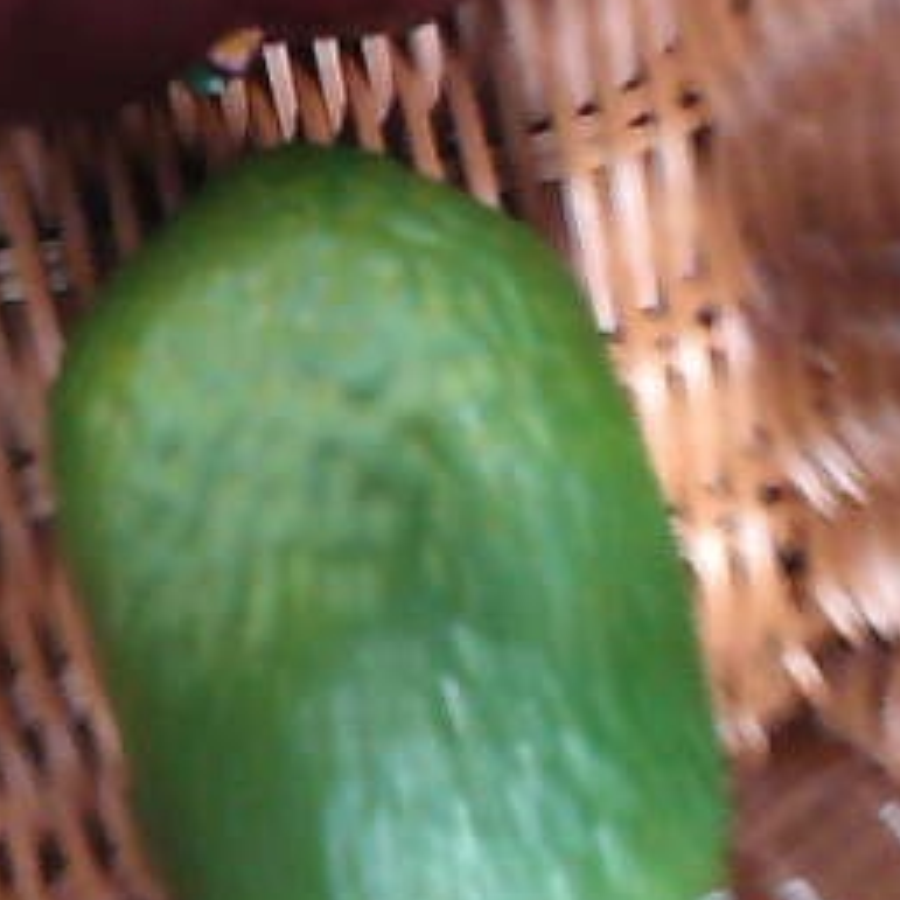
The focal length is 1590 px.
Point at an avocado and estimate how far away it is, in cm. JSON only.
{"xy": [369, 551], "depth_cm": 11.9}
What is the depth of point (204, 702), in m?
0.12
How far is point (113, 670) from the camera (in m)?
0.13
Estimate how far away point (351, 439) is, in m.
0.12
